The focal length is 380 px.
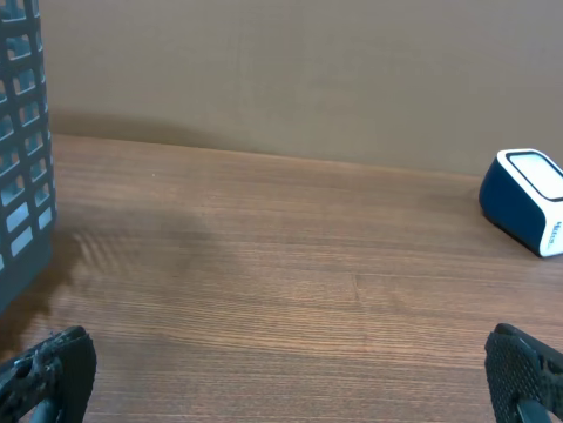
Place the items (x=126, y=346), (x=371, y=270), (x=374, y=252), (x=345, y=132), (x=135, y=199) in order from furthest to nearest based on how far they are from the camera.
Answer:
1. (x=345, y=132)
2. (x=135, y=199)
3. (x=374, y=252)
4. (x=371, y=270)
5. (x=126, y=346)

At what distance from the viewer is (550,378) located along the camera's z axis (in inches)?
2.77

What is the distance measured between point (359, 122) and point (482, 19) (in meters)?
0.211

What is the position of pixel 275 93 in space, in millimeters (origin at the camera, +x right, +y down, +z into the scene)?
(-9, -176, 568)

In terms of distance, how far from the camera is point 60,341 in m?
0.084

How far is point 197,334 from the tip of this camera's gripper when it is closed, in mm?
221

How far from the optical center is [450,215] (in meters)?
0.493

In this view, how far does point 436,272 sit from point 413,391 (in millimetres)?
154

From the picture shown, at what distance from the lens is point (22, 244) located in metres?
0.304

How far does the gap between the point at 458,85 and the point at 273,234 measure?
0.363 meters

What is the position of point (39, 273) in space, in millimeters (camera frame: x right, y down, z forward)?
(-209, 53, 334)

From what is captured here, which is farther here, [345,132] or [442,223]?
[345,132]

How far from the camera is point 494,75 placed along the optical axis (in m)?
0.536

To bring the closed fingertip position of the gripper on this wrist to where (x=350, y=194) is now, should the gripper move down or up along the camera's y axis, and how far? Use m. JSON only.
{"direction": "up", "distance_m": 0.057}

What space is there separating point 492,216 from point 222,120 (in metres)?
0.408

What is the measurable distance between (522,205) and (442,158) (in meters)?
0.195

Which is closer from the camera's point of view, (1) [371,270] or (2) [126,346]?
(2) [126,346]

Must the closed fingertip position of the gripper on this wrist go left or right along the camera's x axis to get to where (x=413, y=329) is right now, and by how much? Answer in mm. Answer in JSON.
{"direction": "right", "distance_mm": 110}

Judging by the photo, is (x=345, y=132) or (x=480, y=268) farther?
(x=345, y=132)

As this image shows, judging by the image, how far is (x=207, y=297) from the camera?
33.0 cm

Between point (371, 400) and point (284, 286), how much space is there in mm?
124

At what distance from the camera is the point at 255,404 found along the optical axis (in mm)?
252

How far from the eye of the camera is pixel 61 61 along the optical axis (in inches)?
21.93

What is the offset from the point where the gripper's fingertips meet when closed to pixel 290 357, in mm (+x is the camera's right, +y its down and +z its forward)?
(4, 76, 190)

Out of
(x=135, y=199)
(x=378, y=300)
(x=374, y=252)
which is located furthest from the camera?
(x=135, y=199)

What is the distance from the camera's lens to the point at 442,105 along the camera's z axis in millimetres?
563

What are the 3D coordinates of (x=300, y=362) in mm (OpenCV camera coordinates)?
(15, 112, 283)
